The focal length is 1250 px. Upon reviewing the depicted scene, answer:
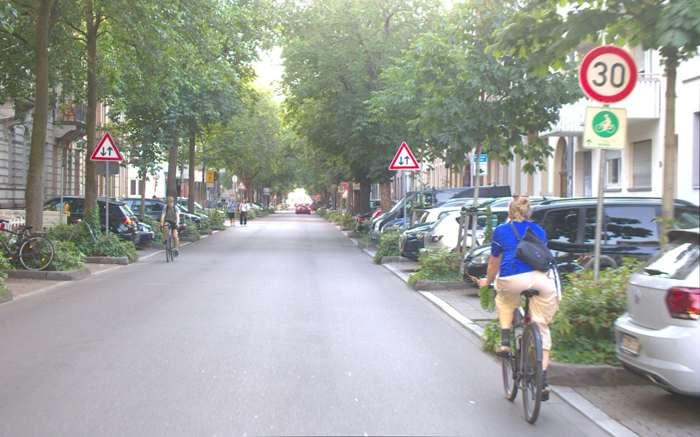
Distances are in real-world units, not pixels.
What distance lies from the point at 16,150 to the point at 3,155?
155 centimetres

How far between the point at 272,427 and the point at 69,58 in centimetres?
2142

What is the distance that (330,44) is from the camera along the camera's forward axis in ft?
148

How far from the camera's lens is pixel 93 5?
89.7ft

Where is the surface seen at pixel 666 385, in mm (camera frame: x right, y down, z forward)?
(2271, 1216, 8894)

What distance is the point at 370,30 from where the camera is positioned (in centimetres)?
4662

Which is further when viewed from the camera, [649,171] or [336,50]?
[336,50]

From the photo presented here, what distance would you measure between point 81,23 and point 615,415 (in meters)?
24.2

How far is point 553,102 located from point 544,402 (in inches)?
603

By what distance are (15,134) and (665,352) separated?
39.6m

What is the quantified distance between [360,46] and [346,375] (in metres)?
33.0

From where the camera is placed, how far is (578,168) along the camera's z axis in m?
43.4

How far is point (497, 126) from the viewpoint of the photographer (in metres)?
23.5

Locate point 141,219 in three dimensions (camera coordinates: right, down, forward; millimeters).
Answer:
(-5876, 162, 35610)

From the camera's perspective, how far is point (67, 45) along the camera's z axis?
95.9 ft

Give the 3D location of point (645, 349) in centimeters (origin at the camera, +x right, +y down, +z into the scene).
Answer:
(220, 100, 923)

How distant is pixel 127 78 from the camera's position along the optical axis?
34.9m

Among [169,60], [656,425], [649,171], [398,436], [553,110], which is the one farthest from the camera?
[649,171]

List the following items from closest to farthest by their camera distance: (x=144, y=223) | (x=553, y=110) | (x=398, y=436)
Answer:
(x=398, y=436)
(x=553, y=110)
(x=144, y=223)

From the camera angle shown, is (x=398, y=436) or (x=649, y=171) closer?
(x=398, y=436)

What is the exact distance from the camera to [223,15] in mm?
24908

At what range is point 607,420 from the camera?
945cm

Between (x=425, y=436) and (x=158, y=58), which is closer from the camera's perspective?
(x=425, y=436)
